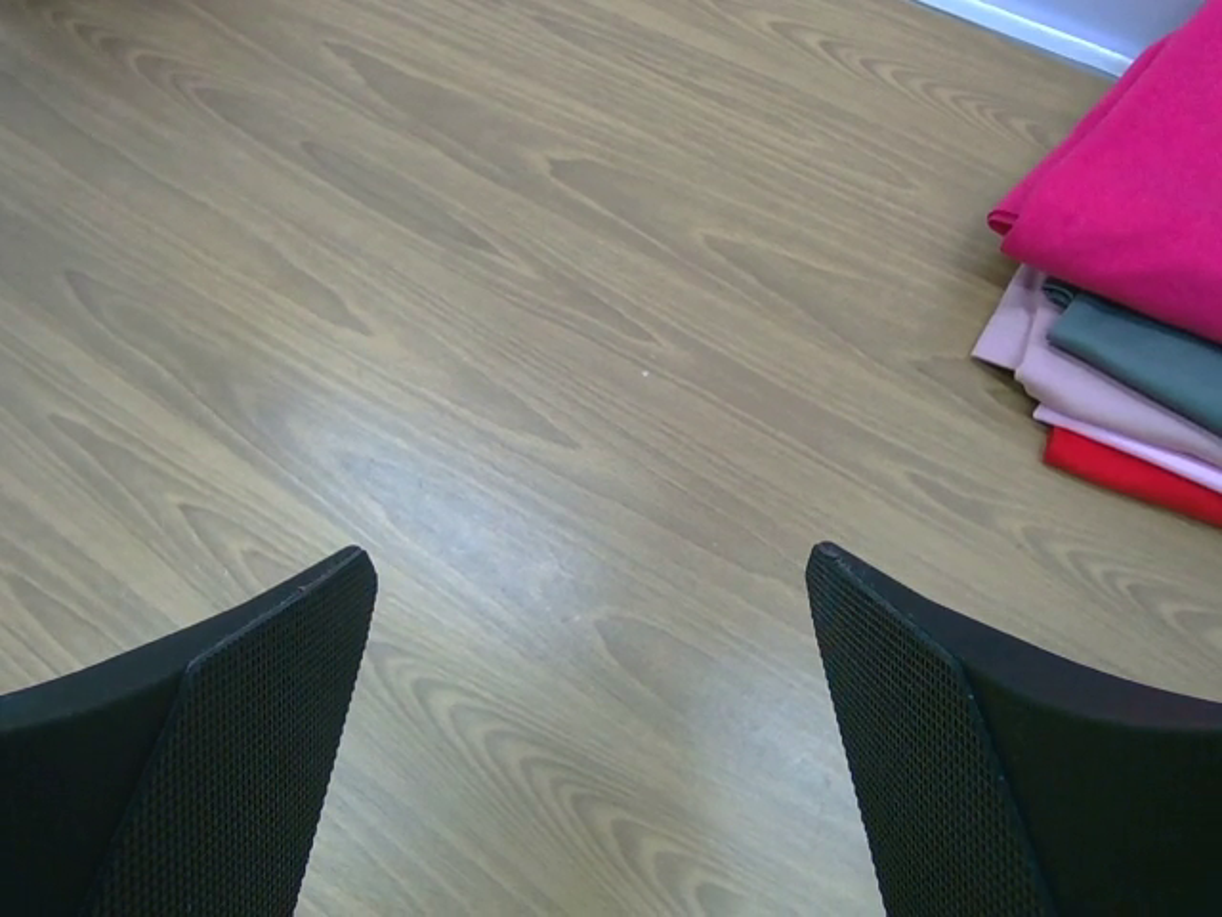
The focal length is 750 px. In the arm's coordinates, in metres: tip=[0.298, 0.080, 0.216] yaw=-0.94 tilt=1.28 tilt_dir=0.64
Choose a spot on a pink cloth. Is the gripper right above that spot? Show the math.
Pink cloth: pixel (1117, 214)
Spot straight below the gripper: (620, 687)
Error right in the picture ≈ 0.222 m
Error up in the picture ≈ 0.186 m
Picture right, in the arm's axes = (cos(yaw), sin(yaw)) = (cos(-0.94), sin(-0.94)) = (0.590, -0.808)
Picture up, in the arm's axes = (-sin(yaw), cos(yaw)) = (0.808, 0.590)
Move = error right * picture right + error up * picture up = 0.222 * (0.590, -0.808) + 0.186 * (0.808, 0.590) = (0.281, -0.070) m
Goal = tip + move = (0.298, 0.080) + (0.281, -0.070) = (0.579, 0.010) m
Length of the move = sqrt(0.281^2 + (-0.070)^2) = 0.290 m
Lined up (within 0.02 m)? 0.290 >= 0.02, so no
